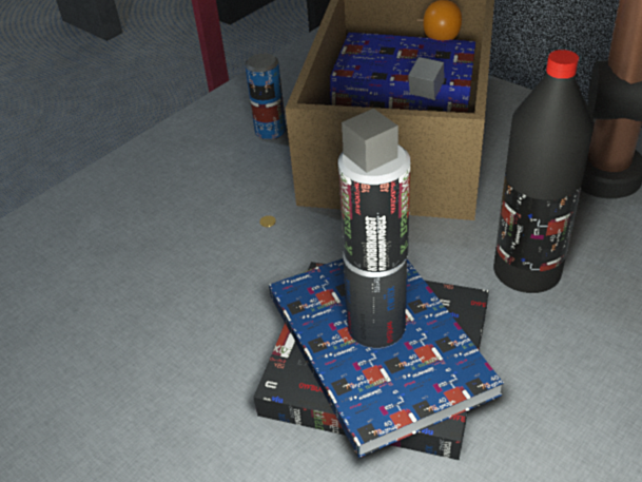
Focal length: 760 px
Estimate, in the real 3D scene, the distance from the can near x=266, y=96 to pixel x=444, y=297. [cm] The distance separating the can near x=266, y=96 and pixel x=444, y=297 is roughly 47 centimeters.
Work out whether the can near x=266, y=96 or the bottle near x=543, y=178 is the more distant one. Looking at the can near x=266, y=96 and the bottle near x=543, y=178, the one further back is the can.
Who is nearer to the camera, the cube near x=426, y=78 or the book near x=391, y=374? For the cube near x=426, y=78 versus the book near x=391, y=374, closer to the camera is the book.
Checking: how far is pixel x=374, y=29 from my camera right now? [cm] The estimated depth of pixel x=374, y=29 from the camera is 131 centimeters.
